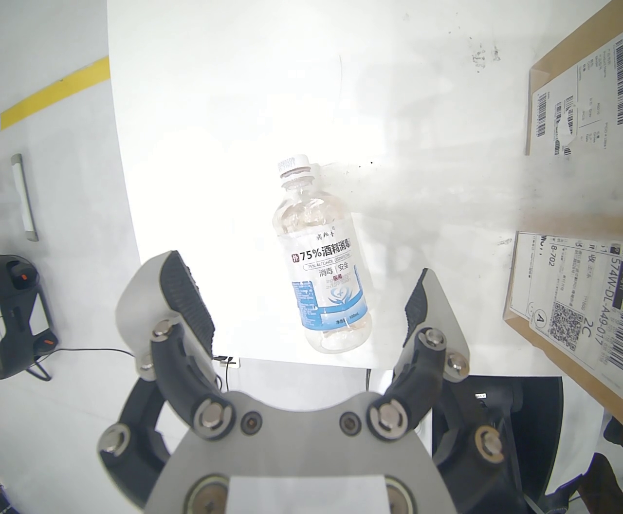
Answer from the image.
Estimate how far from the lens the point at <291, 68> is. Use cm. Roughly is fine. 22
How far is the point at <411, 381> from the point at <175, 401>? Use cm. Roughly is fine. 7
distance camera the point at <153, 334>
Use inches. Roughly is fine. 3
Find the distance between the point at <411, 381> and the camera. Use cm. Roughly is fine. 7
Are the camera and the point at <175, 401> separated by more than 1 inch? yes
